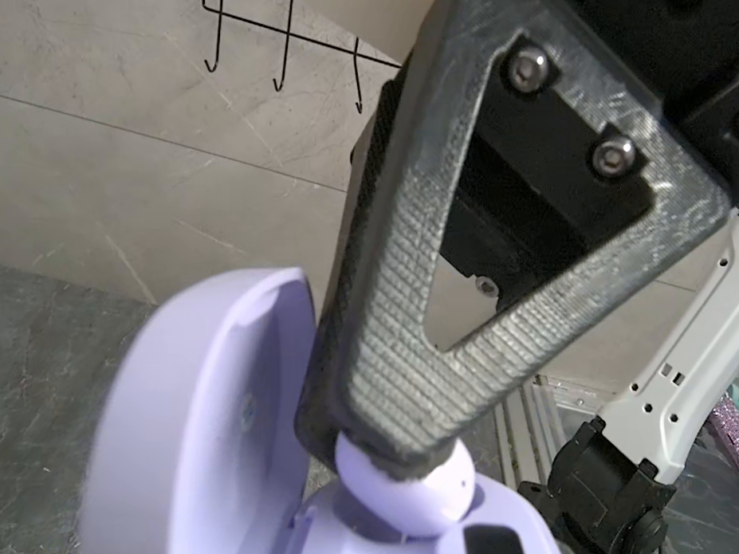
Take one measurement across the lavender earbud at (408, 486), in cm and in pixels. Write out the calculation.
Physical span ≈ 2.0 cm
Edges: (341, 484), (475, 489)
Span in pixels = sqrt((475 - 341)^2 + (489 - 484)^2) = 134 px
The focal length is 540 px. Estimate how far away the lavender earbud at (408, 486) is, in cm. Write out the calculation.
Distance = focal length * physical span / span in pixels = 540 * 2.0 / 134 = 8.1 cm
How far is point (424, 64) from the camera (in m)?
0.090
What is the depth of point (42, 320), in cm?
58.8
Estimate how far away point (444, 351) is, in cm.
8.0
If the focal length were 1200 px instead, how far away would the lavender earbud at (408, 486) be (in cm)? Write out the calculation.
Distance = focal length * physical span / span in pixels = 1200 * 2.0 / 134 = 17.9 cm
